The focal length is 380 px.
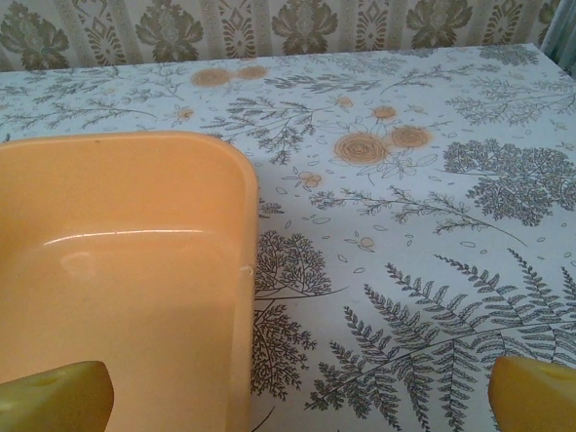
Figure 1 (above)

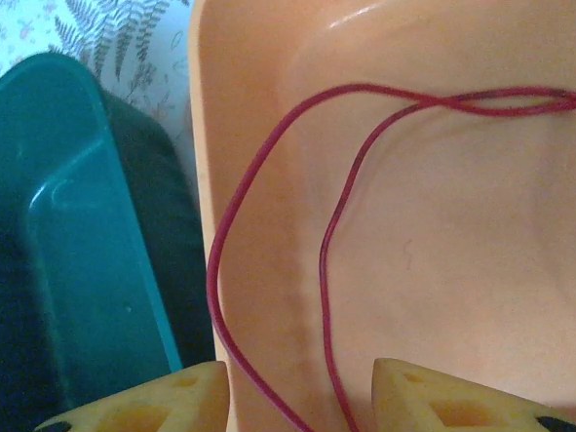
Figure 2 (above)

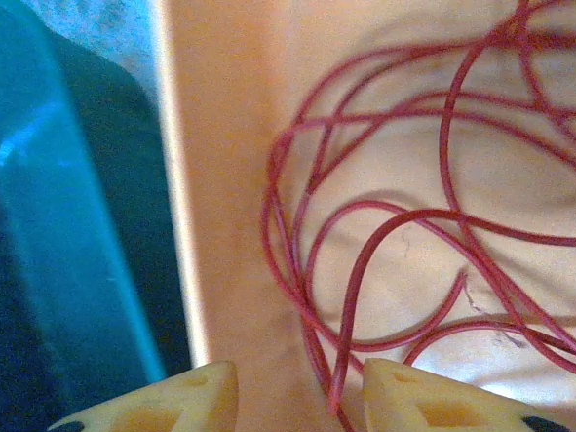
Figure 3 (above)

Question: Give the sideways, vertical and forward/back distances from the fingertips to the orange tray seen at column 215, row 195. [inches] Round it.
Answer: 1in left, then 1in up, then 2in forward

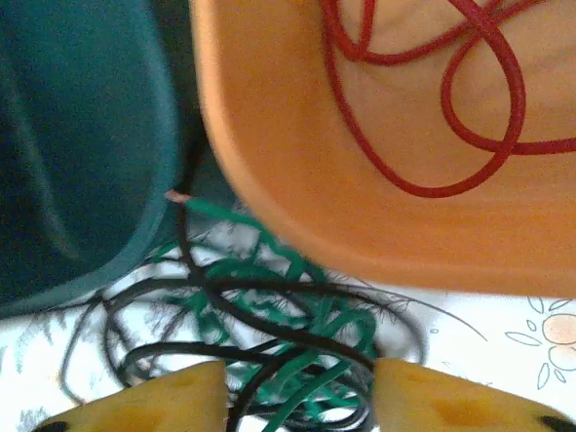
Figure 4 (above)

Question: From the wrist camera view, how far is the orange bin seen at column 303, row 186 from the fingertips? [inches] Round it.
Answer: 2in

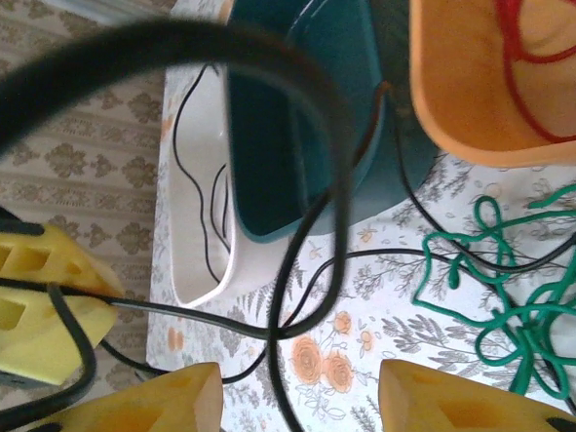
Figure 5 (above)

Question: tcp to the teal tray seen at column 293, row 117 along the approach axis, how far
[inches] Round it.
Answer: 12in

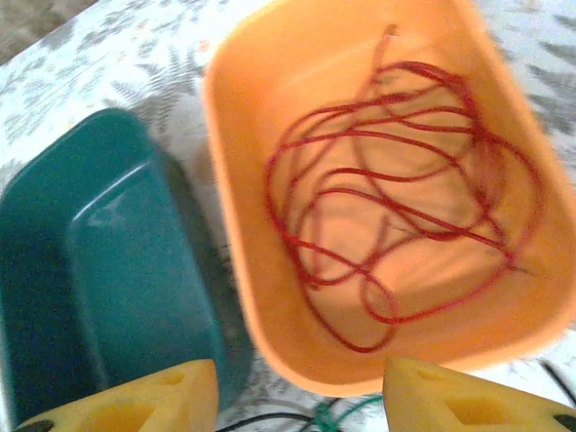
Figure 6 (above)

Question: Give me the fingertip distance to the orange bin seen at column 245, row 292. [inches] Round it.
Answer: 5in

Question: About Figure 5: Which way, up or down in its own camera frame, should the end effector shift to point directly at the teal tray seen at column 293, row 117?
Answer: Up

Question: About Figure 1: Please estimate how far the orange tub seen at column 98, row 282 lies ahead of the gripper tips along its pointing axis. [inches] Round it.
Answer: 4in

